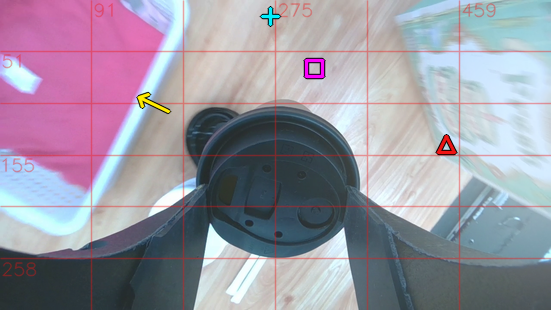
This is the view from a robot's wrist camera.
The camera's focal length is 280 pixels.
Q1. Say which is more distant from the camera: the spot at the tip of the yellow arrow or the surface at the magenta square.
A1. surface at the magenta square

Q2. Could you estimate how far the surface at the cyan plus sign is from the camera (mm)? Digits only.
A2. 408

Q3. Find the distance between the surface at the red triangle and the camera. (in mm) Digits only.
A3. 373

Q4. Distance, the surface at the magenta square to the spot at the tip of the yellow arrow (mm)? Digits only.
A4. 240

